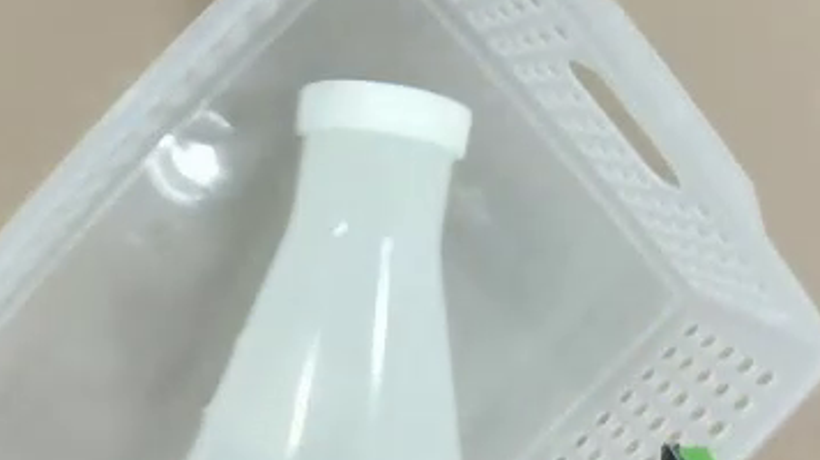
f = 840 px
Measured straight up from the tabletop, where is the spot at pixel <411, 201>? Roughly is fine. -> 2 inches
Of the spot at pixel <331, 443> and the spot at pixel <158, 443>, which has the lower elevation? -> the spot at pixel <158, 443>
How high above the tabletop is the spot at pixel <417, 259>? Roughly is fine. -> 2 inches
